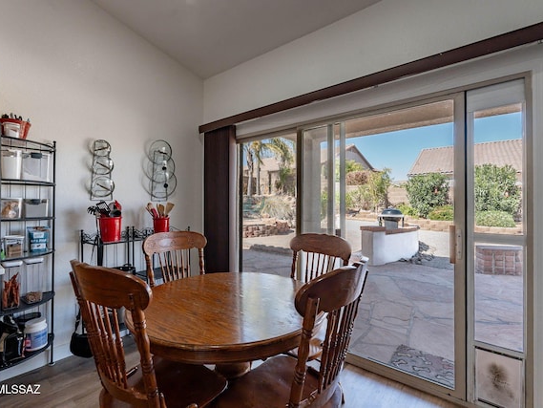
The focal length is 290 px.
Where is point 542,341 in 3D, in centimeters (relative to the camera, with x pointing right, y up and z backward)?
(145, -74, -162)

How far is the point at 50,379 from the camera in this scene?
2.10 m

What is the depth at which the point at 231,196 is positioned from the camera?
3.21 m

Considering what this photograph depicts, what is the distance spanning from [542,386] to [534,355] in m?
0.15

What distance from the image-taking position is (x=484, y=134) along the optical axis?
1.86 metres

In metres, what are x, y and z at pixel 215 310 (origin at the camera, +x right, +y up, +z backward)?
(-0.27, -0.51, -1.40)

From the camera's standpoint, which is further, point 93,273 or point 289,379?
point 289,379

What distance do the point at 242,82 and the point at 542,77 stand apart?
241 centimetres

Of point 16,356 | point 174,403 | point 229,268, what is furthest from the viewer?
point 229,268

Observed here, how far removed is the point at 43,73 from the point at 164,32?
1.14 meters

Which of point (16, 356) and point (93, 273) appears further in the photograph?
point (16, 356)

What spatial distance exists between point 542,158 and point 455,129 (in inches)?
18.4

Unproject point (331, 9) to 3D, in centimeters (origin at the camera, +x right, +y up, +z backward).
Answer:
(46, 150, -228)

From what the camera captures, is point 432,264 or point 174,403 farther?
point 432,264

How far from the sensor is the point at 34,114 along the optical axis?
2288mm

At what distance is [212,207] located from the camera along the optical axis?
11.0 feet

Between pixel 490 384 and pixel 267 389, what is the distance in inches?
58.1

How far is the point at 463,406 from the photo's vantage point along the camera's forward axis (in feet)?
6.15

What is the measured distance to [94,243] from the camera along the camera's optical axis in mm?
2482

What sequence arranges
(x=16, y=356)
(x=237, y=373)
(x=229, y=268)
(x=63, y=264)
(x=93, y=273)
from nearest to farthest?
(x=93, y=273), (x=237, y=373), (x=16, y=356), (x=63, y=264), (x=229, y=268)

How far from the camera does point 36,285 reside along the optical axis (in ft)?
7.51

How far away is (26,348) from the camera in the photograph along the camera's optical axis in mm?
2037

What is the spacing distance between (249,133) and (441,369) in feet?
8.64
